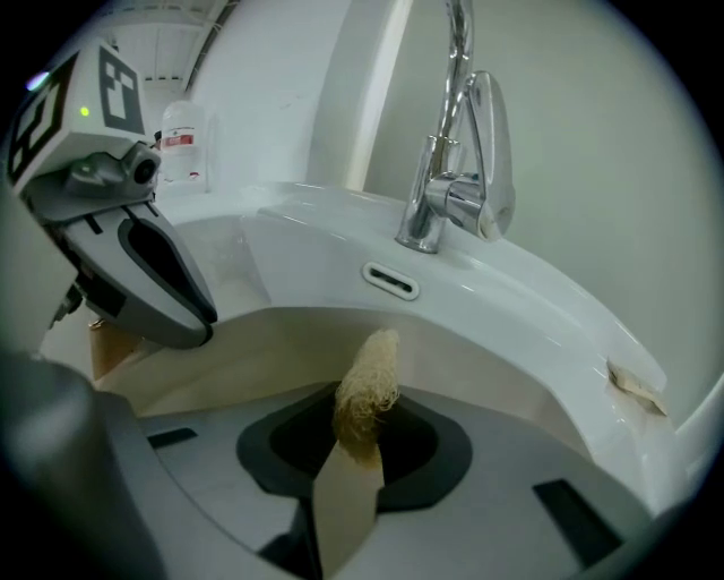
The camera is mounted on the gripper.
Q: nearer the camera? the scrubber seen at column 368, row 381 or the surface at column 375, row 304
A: the scrubber seen at column 368, row 381
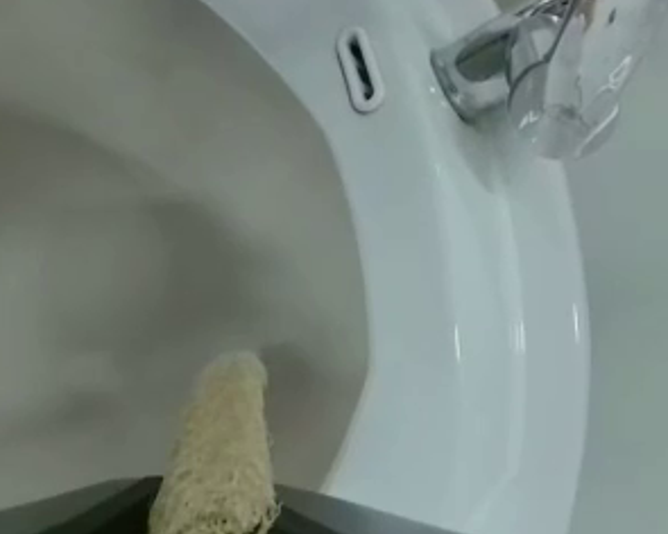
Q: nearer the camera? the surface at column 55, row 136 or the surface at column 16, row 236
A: the surface at column 16, row 236
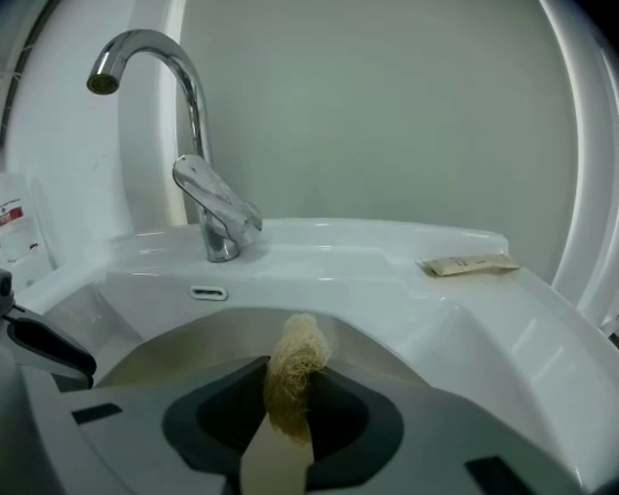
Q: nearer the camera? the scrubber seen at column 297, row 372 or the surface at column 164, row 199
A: the scrubber seen at column 297, row 372
